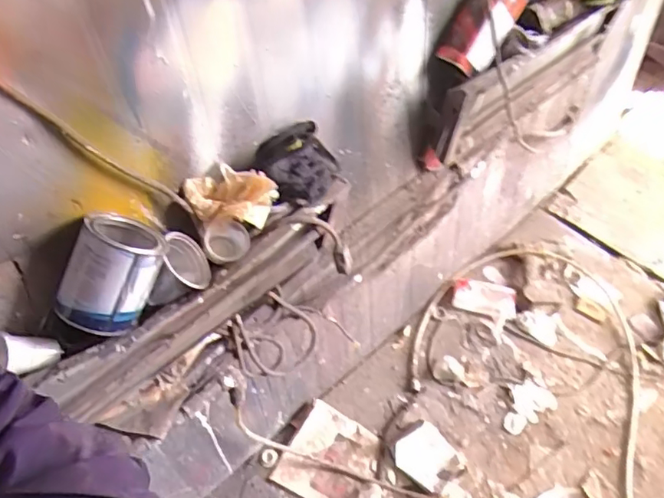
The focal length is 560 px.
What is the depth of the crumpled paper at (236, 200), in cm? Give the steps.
Opposite edges: (182, 185), (277, 197)
Physical size ~ 14.6 cm
Apparent size = sqrt((277 - 182)**2 + (197 - 185)**2) = 96 px
Depth = focal length * physical size / apparent size = 560 * 14.6 / 96 = 85.2 cm
